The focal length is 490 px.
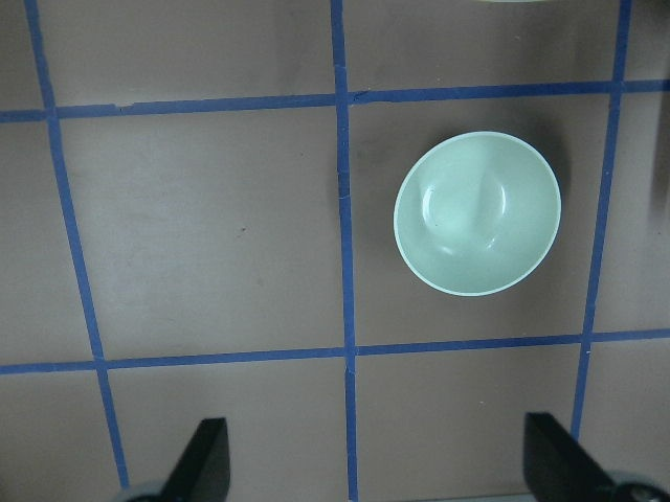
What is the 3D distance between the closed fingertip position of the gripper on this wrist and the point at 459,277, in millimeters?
277

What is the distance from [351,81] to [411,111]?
58 millimetres

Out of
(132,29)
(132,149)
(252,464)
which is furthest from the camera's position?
(252,464)

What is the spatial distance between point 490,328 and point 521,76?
23.5cm

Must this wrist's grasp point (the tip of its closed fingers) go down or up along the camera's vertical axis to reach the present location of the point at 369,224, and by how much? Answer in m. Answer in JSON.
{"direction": "up", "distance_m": 0.082}

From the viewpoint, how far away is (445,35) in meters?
0.399

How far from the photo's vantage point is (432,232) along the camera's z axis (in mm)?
439

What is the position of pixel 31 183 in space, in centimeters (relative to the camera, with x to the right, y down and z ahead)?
(-26.6, -5.9, 42.3)

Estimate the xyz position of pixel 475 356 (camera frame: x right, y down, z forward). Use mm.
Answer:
(139, 106, 489)

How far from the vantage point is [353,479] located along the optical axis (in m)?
0.528

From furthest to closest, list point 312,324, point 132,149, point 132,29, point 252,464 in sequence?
point 252,464 → point 312,324 → point 132,149 → point 132,29

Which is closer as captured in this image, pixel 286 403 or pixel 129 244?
pixel 129 244

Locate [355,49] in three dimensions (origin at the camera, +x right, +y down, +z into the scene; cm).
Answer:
(1.5, -16.6, 40.1)

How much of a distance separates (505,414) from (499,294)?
0.451 feet

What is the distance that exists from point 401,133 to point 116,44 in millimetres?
245

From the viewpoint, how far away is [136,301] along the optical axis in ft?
1.508

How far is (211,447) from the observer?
12.8 cm

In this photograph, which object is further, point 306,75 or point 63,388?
point 63,388

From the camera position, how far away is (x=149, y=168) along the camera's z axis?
0.423 m

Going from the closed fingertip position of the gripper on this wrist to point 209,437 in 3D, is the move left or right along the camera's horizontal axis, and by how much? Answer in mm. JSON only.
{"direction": "left", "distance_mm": 46}

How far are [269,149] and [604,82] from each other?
0.958 ft

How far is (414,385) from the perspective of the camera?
1.628 feet

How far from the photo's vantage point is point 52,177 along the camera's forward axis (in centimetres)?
42.2

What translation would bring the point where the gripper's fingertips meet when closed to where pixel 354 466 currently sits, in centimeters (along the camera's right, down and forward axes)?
(0.7, 17.5, 36.3)

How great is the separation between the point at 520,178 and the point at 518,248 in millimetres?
60

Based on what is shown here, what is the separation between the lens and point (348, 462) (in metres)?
0.522

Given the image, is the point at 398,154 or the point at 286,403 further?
the point at 286,403
